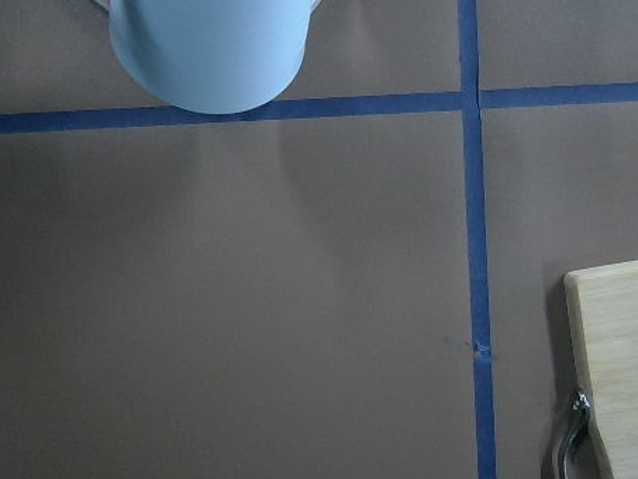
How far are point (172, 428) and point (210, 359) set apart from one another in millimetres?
41

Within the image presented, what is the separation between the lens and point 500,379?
0.347 m

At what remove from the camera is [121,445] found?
13.75 inches

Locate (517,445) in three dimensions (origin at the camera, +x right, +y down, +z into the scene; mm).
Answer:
(105, 109, 350)

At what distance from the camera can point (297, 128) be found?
1.103ft

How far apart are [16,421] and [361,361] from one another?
180 millimetres

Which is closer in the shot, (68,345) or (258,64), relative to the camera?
(258,64)

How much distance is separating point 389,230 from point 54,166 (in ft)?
0.573

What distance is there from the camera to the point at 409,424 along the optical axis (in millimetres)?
349

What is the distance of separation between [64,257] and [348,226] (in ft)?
0.481

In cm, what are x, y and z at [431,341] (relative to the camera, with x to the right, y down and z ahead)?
(5.9, 5.4, 34.6)

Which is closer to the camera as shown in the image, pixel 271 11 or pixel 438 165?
pixel 271 11

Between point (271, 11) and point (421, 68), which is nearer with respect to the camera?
point (271, 11)

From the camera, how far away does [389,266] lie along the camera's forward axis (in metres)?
0.342

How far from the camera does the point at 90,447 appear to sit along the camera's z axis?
1.146 feet

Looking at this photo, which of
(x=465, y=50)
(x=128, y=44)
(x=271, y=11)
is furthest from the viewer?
(x=465, y=50)

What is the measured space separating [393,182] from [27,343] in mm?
205

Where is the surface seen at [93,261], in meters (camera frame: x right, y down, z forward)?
(-0.115, 0.011, 0.342)

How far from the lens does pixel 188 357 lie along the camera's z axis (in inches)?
13.62

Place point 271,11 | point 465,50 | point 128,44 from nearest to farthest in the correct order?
point 271,11
point 128,44
point 465,50

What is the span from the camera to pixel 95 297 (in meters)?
0.343

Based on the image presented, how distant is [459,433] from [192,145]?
206 mm

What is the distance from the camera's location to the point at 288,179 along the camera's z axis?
1.110 feet
